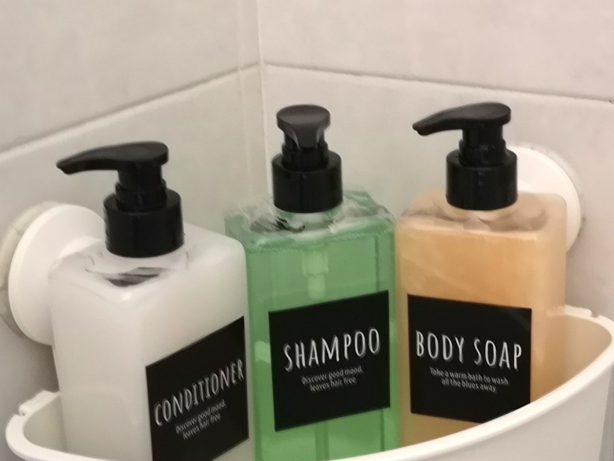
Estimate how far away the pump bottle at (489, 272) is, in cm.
56.2
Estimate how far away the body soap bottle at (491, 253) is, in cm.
56.2
